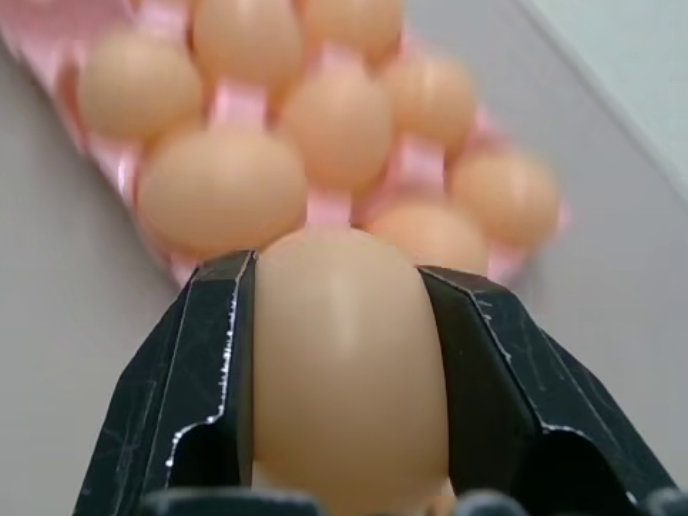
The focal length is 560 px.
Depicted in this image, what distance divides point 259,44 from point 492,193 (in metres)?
0.092

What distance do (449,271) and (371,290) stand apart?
1.6 centimetres

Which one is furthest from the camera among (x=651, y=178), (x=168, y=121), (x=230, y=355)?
(x=651, y=178)

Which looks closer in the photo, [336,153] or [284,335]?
[284,335]

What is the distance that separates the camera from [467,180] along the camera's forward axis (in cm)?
19.5

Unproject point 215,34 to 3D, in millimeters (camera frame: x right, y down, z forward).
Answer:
(-43, -75, 185)

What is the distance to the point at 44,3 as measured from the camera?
19.0 centimetres

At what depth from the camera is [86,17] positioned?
19.3 cm

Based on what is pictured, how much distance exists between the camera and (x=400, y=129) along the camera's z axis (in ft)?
0.648

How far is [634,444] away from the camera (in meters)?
0.065

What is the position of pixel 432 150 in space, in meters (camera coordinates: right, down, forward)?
(0.031, -0.038, 0.200)

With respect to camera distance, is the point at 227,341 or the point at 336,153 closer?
the point at 227,341

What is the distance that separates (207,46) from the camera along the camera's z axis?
0.186 m

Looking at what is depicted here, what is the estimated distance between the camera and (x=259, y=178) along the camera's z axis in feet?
0.494

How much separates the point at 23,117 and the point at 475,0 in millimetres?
243

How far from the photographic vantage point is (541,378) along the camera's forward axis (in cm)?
6.8

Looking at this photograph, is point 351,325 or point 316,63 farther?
point 316,63

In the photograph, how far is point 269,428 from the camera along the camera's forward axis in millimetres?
80

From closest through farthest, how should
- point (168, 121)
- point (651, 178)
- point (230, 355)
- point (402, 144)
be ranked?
point (230, 355), point (168, 121), point (402, 144), point (651, 178)

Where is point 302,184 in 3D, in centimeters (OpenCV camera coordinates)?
(-1.2, -2.1, 16.2)

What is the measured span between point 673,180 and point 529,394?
26.8 cm

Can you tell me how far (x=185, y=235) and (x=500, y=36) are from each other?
0.754 ft

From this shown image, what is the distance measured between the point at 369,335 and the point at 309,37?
6.33 inches
